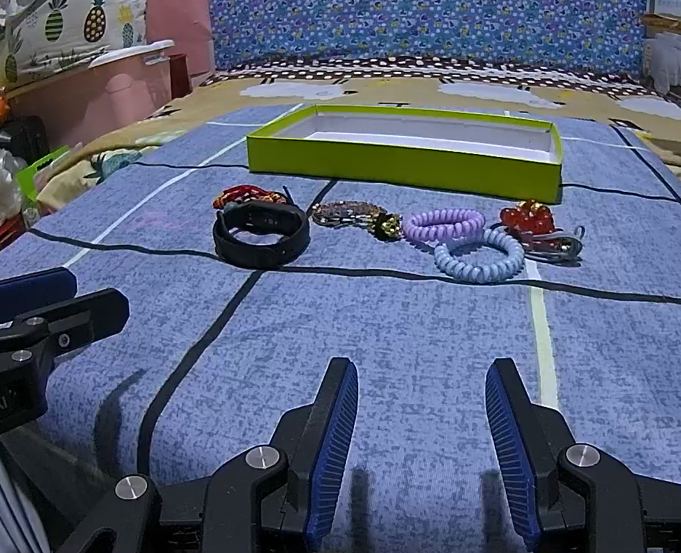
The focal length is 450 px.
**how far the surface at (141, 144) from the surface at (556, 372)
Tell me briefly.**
Estimated: 33.1 inches.

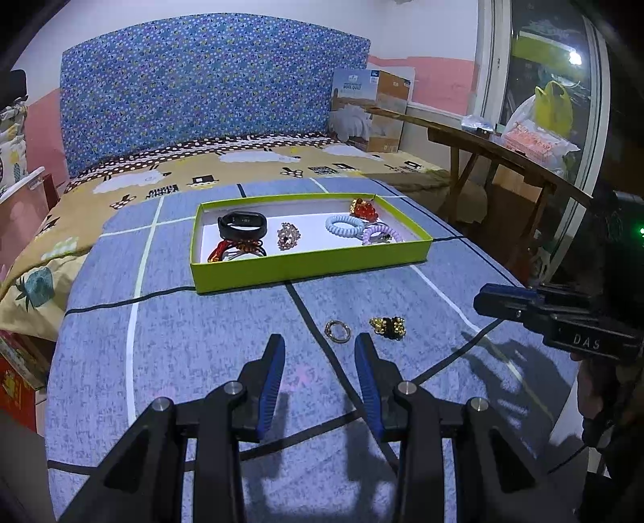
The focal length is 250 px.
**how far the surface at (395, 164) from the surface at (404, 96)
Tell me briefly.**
Estimated: 21.6 inches.

